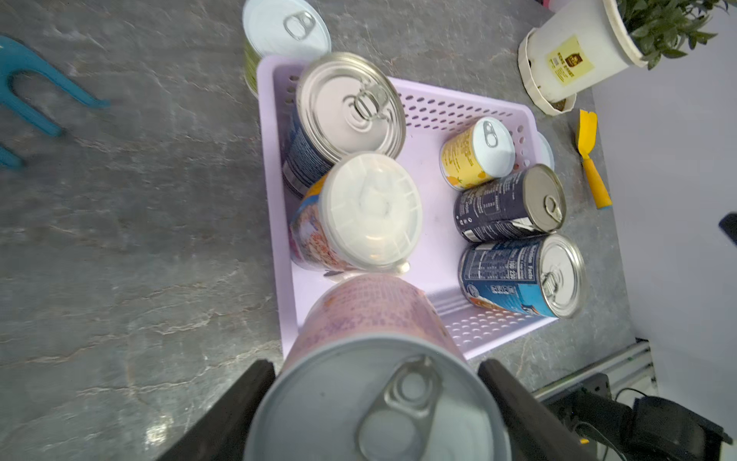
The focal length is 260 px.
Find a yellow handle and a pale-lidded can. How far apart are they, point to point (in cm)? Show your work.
Yellow handle: at (597, 186), depth ≈ 52.8 cm
Pale-lidded can: at (285, 27), depth ≈ 22.8 cm
Offset across the image ≈ 54.4 cm
Depth offset = 52.8 − 22.8 = 30.0 cm
Straight-line distance = √(offset across the image² + depth offset²) = √(54.4² + 30.0²) = 62.1 cm
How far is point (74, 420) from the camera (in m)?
0.184
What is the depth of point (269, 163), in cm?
18.7
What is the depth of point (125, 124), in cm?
21.8
